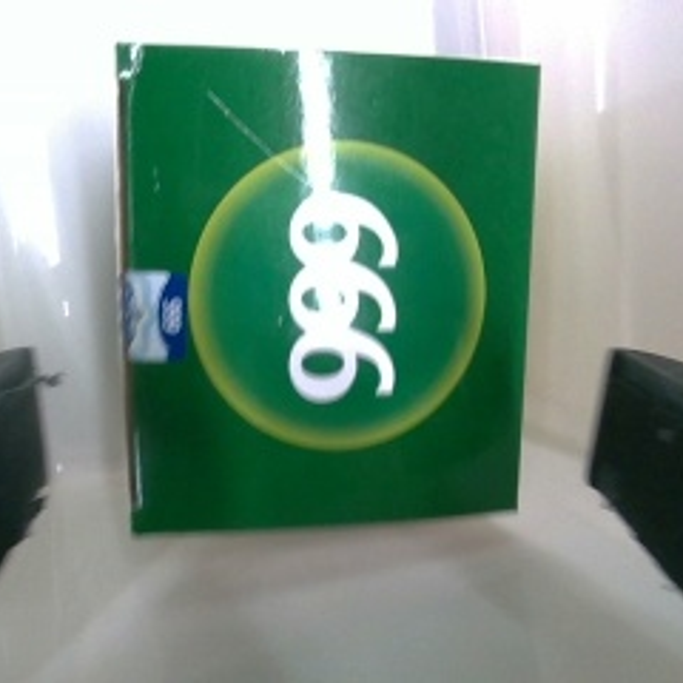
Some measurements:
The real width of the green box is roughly 7.9 cm.
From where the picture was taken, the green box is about 11.4 cm away.
